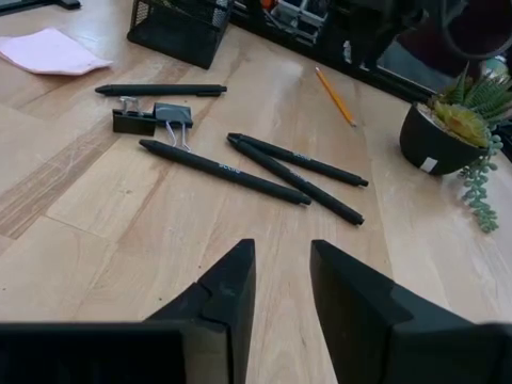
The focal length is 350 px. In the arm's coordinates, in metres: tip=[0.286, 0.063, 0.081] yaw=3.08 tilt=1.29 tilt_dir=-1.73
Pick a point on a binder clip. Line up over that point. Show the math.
Binder clip: pixel (134, 122)
Going straight down, the gripper lands at: (209, 378)
Gap right in the image: about -0.084 m
Gap up in the image: about 0.178 m
Image right, in the arm's axes = (cos(yaw), sin(yaw)) = (cos(3.08), sin(3.08)) = (-0.998, 0.062)
Image up, in the arm's axes = (-sin(yaw), cos(yaw)) = (-0.062, -0.998)
Move = gap right * image right + gap up * image up = -0.084 * (-0.998, 0.062) + 0.178 * (-0.062, -0.998) = (0.073, -0.183) m
Goal = tip + move = (0.286, 0.063) + (0.073, -0.183) = (0.359, -0.120) m
Length of the move = sqrt(0.073^2 + (-0.183)^2) = 0.197 m
Lined up already (within 0.02 m)? 0.197 >= 0.02, so no
